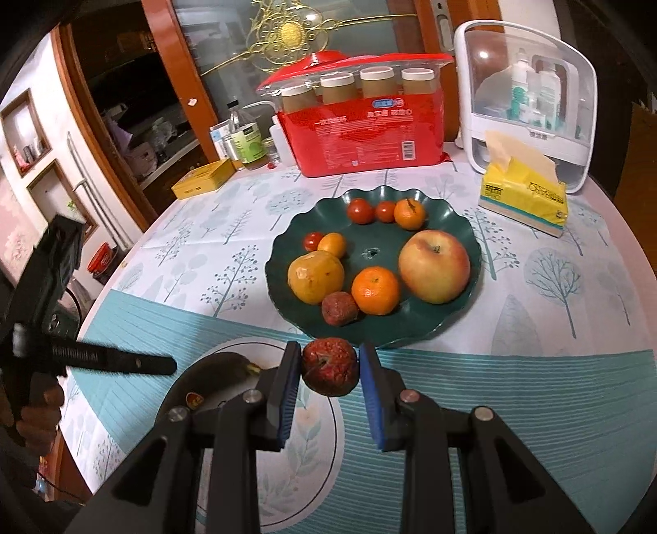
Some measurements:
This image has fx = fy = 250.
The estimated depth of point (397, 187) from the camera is 0.382 m.
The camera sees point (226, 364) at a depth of 0.227 m.
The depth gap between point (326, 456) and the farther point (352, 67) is 0.123 m.
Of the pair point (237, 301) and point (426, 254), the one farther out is point (237, 301).
